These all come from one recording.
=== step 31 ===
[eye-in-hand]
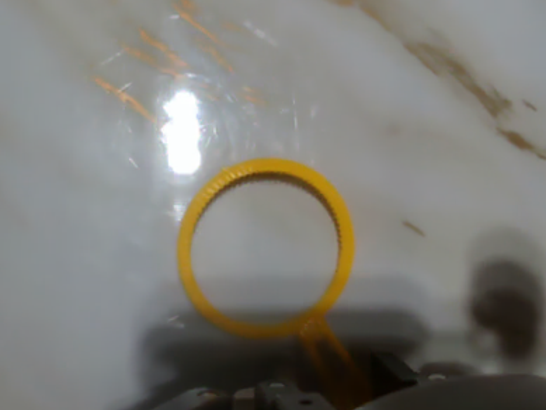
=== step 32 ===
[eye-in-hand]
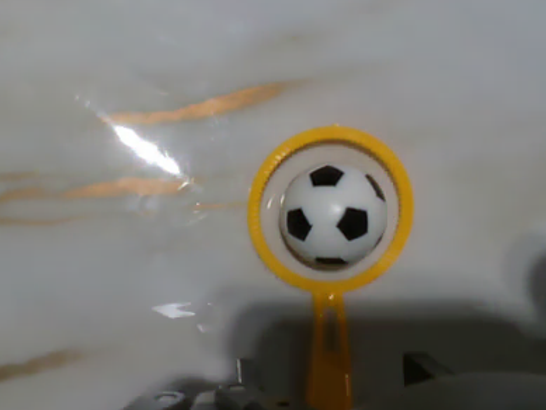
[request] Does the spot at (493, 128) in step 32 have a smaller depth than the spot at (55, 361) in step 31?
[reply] Nope
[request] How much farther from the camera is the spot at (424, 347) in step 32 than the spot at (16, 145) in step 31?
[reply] 31 mm
